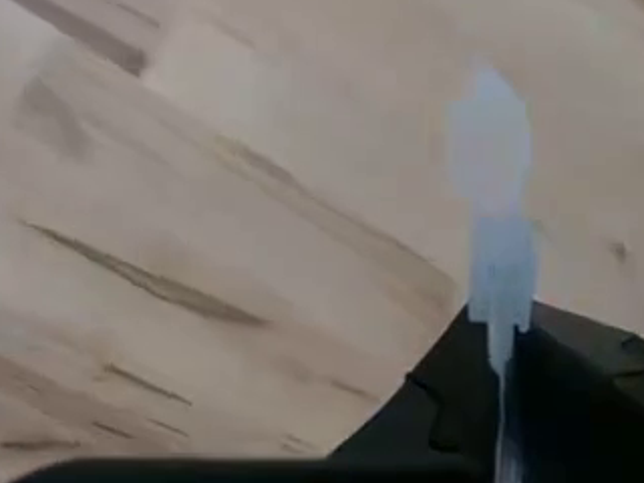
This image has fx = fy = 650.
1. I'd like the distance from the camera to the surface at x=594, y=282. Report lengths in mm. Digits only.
271
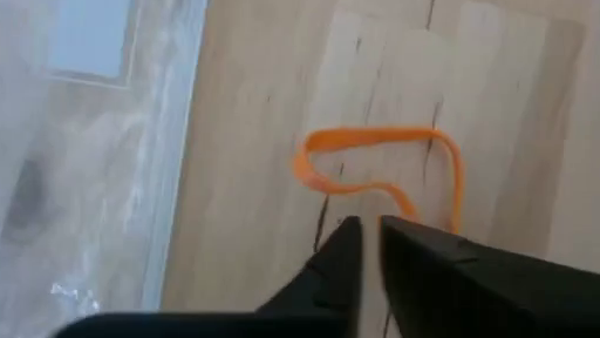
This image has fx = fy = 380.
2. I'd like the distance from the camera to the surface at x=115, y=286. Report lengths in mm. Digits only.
127
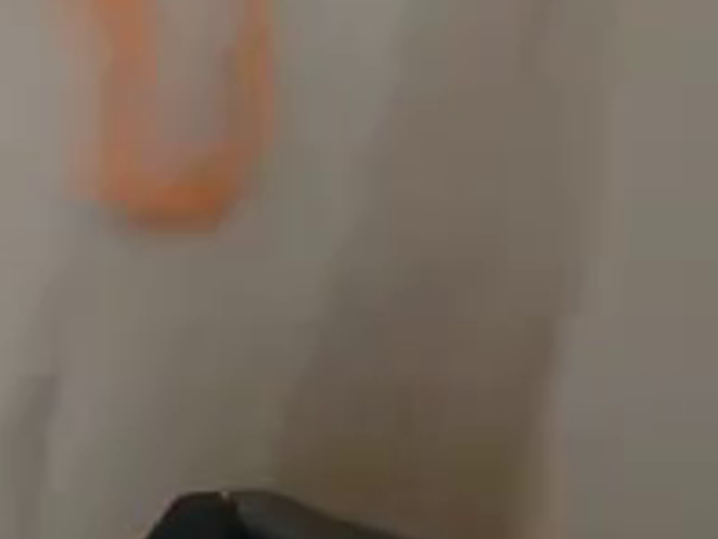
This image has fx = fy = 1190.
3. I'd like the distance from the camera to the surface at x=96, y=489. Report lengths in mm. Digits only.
108
